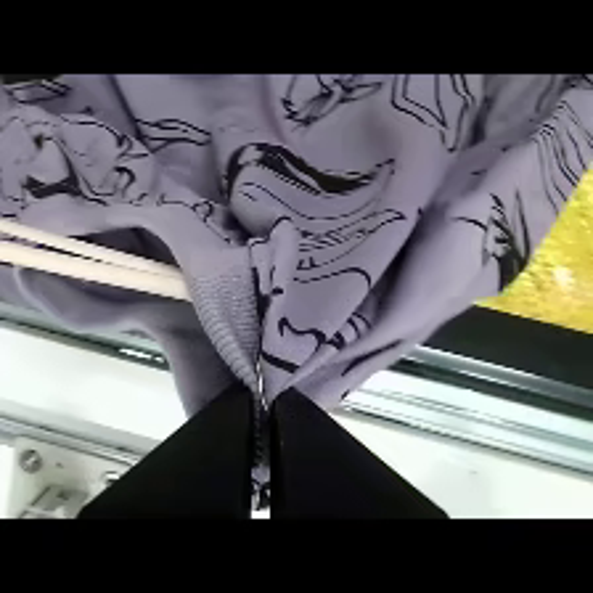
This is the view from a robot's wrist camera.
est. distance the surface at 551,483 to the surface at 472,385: 101mm
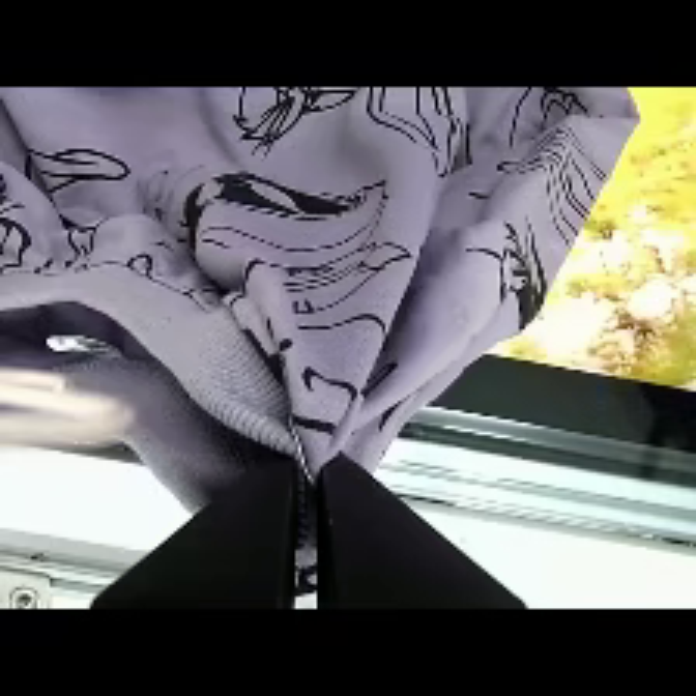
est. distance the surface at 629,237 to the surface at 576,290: 43mm
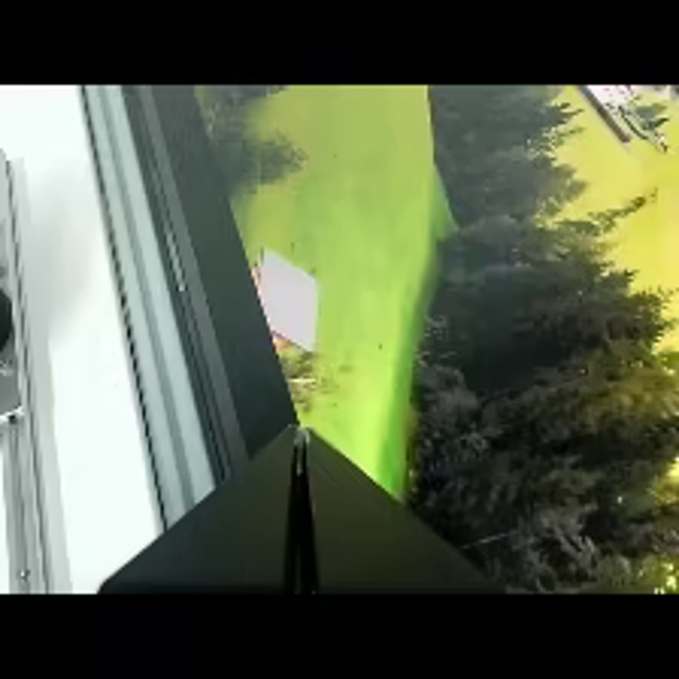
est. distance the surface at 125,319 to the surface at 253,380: 125mm
